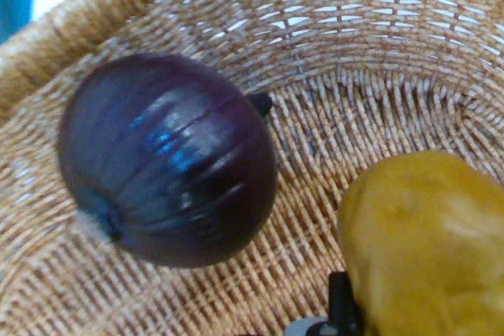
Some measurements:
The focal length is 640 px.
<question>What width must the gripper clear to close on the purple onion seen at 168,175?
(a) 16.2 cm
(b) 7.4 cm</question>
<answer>(b) 7.4 cm</answer>
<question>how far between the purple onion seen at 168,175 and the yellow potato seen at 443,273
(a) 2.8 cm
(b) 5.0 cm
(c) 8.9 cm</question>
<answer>(c) 8.9 cm</answer>
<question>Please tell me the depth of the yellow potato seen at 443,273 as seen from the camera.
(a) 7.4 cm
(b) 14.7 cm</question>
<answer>(b) 14.7 cm</answer>
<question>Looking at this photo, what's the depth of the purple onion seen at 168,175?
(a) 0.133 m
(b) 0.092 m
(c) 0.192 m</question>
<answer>(c) 0.192 m</answer>
